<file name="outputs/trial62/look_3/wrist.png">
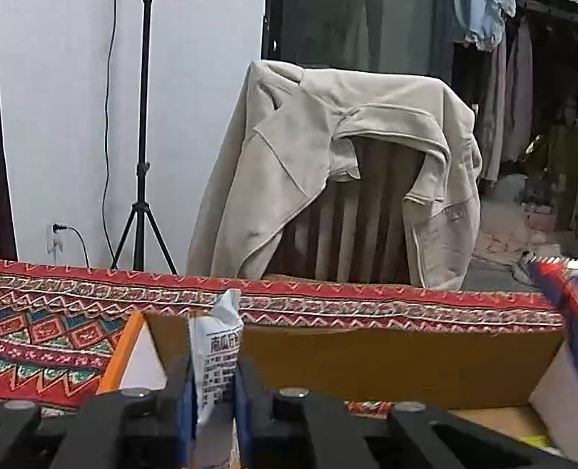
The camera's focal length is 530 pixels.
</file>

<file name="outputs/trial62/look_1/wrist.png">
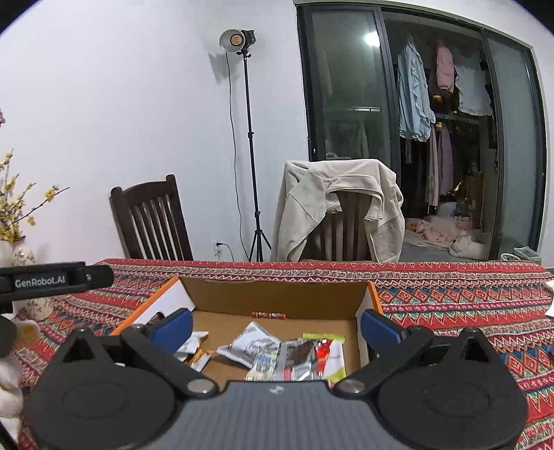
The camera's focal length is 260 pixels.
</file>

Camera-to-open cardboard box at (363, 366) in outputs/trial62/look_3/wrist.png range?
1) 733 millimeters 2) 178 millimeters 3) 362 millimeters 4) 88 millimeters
3)
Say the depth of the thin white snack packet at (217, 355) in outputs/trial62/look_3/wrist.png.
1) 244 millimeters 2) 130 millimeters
2)
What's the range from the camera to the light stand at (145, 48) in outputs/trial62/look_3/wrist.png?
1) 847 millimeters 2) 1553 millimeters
2)
